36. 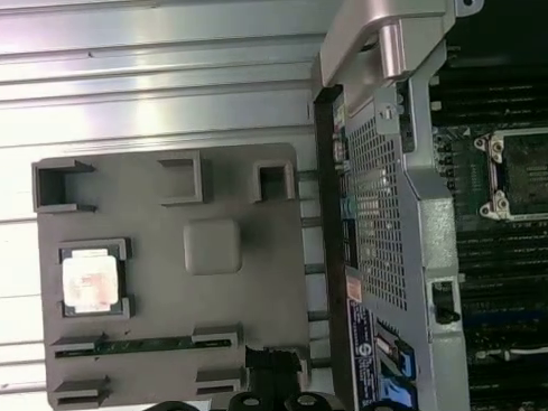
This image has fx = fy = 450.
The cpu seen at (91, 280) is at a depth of 34.1 centimetres.
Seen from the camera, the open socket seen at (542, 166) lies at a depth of 37.8 centimetres.
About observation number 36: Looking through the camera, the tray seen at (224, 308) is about 36.5 centimetres away.
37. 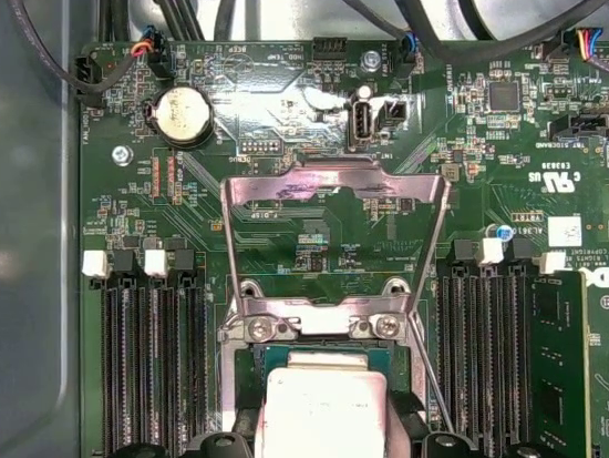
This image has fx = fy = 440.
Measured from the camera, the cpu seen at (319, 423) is 15.0 centimetres away.
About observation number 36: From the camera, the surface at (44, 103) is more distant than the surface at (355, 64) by 8.8 centimetres.
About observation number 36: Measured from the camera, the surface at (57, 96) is 36.4 centimetres away.
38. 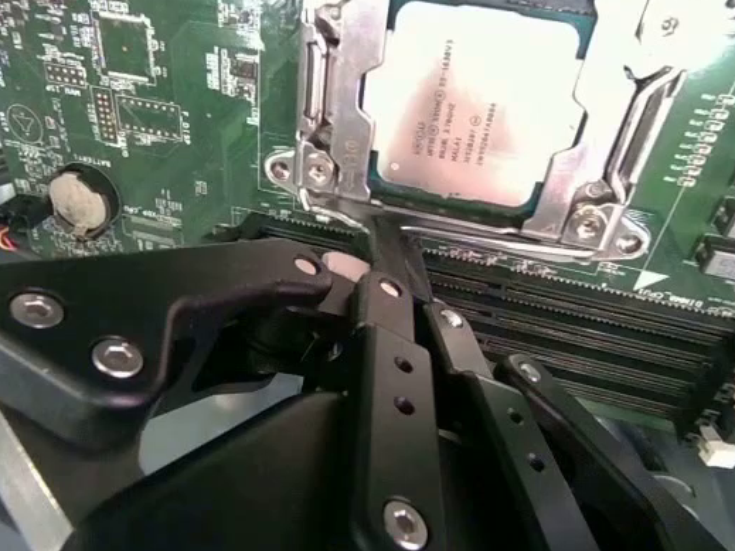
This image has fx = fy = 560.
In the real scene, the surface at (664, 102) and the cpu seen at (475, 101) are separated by 4.0 centimetres, point to point.
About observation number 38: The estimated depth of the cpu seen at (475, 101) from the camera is 12.8 centimetres.
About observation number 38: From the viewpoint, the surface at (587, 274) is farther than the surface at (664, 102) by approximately 3.2 centimetres.
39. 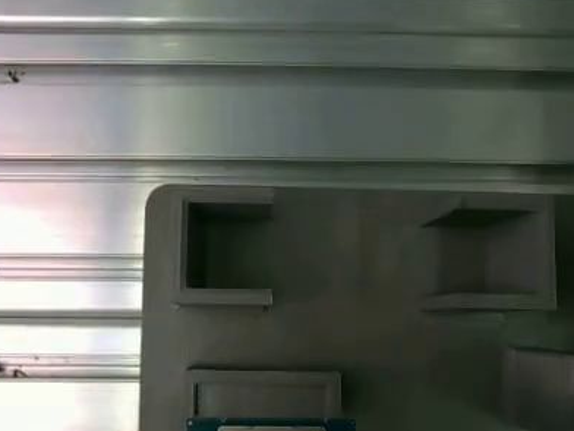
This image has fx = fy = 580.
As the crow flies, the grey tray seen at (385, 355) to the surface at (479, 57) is 13.0 centimetres.
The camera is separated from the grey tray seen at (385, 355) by 22.5 centimetres.
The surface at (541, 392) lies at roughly 20.6 centimetres from the camera.
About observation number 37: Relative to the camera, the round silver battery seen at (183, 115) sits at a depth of 16.2 centimetres.
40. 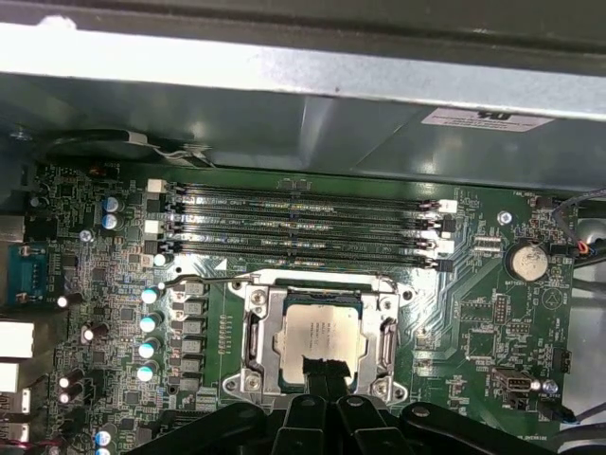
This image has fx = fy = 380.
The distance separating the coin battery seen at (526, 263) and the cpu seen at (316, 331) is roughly 12.2 centimetres.
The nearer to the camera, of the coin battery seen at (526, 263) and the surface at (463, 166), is the surface at (463, 166).
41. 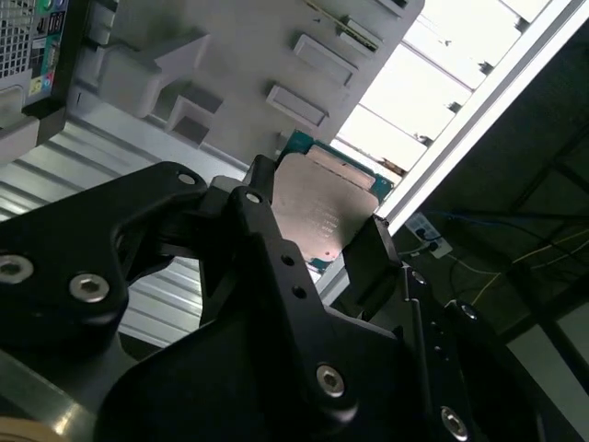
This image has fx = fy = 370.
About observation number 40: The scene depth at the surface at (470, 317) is 21.2 centimetres.
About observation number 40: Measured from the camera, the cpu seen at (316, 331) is 20.1 centimetres away.
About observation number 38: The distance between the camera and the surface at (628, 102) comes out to 12.3 centimetres.
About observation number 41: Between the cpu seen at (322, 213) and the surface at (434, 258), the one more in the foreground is the cpu seen at (322, 213).
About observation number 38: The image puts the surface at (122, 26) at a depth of 14.5 centimetres.
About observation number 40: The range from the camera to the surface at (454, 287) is 21.2 centimetres.
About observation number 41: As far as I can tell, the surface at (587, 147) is 117.4 centimetres from the camera.
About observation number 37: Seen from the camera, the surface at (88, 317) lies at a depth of 16.0 centimetres.
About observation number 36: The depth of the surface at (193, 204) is 36.5 centimetres.
